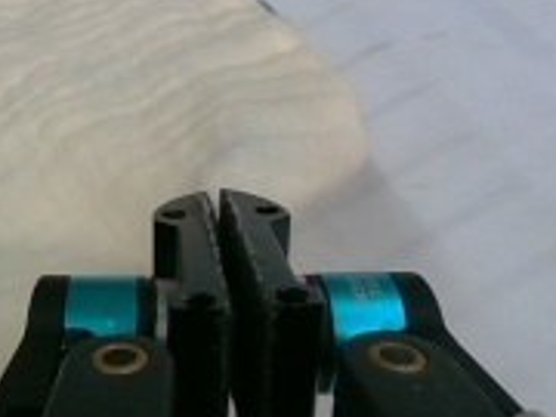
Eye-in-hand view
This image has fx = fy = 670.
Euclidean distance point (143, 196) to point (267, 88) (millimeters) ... 45
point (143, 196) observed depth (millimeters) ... 183
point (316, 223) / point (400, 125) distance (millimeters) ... 39
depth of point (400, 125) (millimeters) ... 197
